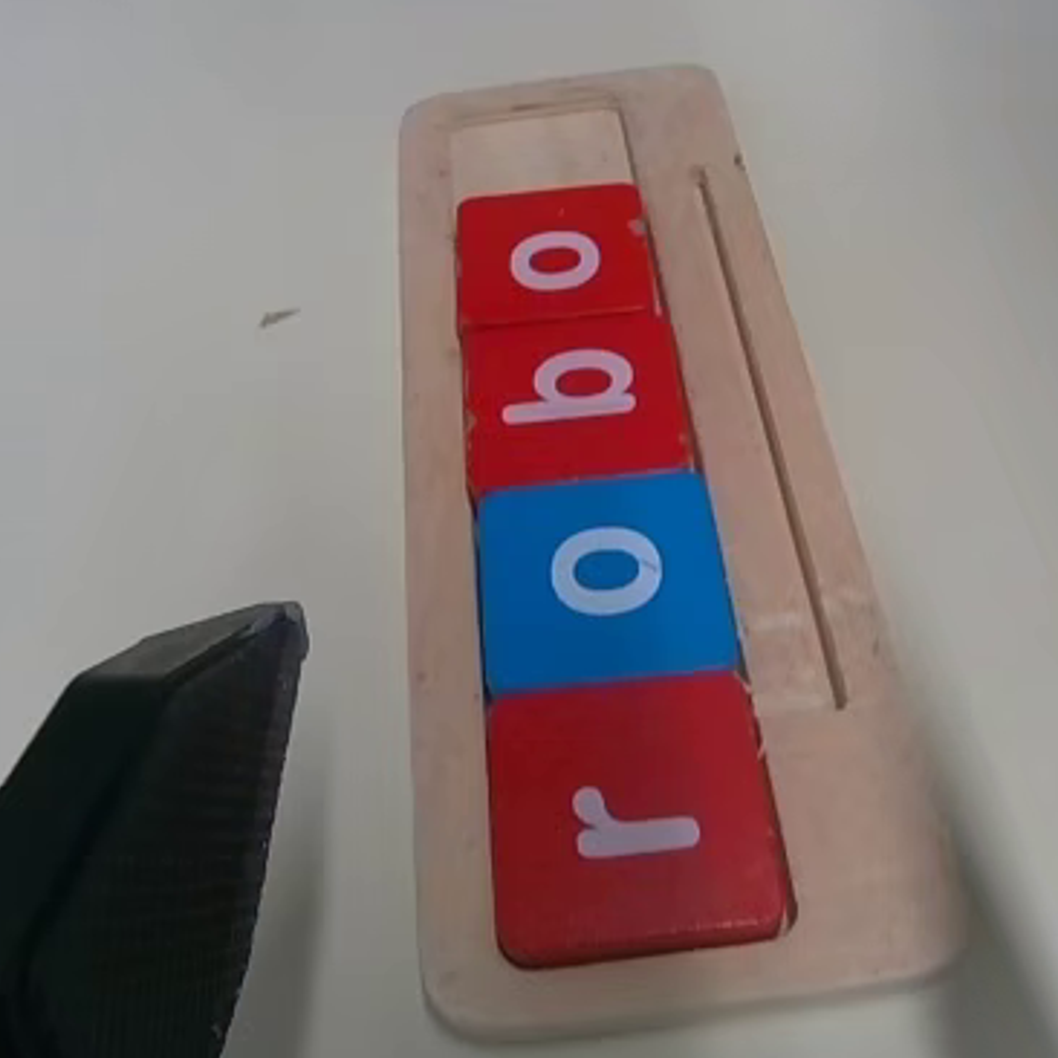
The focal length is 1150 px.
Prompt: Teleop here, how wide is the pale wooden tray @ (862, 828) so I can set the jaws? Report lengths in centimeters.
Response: 5.5 cm wide.

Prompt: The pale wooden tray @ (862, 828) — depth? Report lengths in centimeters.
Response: Roughly 12.0 cm from the viewpoint.

